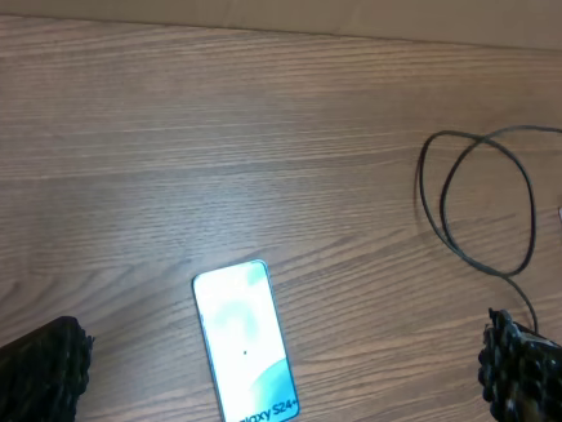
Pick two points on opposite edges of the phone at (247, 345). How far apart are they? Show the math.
Physical size ≈ 7.4 cm
Opposite edges: (208, 354), (282, 337)
Size in the image = √((282 - 208)² + (354 - 337)²) = 76 px
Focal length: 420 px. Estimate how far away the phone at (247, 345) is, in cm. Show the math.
Distance = focal length × physical size / size in the image = 420 × 7.4 / 76 = 40.9 cm
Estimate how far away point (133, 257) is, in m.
0.398
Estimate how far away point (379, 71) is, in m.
0.552
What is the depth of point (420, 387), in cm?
47.6
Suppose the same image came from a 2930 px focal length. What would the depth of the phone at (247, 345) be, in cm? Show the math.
Distance = focal length × physical size / size in the image = 2930 × 7.4 / 76 = 285.3 cm
